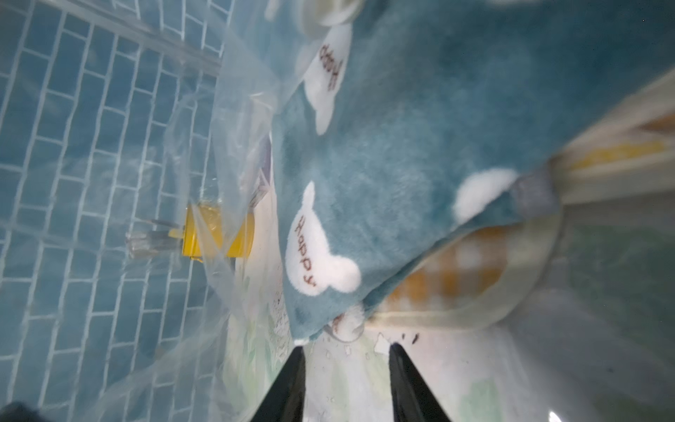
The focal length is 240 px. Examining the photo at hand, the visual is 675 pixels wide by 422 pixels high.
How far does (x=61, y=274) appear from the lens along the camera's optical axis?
457mm

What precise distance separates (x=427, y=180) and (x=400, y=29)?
0.05 meters

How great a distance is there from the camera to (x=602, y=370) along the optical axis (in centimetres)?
8.0

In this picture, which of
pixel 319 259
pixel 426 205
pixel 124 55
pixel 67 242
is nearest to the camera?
pixel 426 205

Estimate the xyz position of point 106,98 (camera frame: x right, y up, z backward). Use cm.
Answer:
(-50.4, 23.9, -51.1)

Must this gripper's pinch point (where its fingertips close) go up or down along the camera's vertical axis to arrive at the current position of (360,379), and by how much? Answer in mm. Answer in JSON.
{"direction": "down", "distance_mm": 61}

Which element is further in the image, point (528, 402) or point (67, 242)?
point (67, 242)

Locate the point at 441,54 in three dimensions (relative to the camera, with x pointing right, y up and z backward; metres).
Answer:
(0.034, 0.050, -0.078)

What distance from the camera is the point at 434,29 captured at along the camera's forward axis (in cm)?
7.9

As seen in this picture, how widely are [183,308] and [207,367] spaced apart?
15.1 centimetres

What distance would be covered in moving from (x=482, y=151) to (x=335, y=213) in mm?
68

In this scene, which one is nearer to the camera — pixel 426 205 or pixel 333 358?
pixel 426 205

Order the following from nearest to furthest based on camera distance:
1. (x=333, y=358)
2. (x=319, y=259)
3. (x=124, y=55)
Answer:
1. (x=319, y=259)
2. (x=333, y=358)
3. (x=124, y=55)

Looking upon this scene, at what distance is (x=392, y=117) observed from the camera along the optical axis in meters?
0.09

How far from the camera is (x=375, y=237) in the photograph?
0.347ft

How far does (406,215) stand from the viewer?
0.313ft

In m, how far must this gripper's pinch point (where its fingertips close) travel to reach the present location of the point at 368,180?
0.07

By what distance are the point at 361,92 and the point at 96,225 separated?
64.3cm

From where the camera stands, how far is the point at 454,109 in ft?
0.26

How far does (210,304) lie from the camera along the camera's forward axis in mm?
597

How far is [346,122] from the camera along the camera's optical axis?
0.12 meters

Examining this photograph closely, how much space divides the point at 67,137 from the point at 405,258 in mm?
703

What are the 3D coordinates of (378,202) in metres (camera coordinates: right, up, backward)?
(0.017, 0.006, -0.103)

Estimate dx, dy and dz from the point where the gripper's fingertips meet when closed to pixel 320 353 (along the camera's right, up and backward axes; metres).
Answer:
(-0.019, -0.068, -0.126)

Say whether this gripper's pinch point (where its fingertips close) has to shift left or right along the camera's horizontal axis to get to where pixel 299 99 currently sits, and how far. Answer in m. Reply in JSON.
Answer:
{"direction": "left", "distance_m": 0.030}

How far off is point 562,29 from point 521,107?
17mm
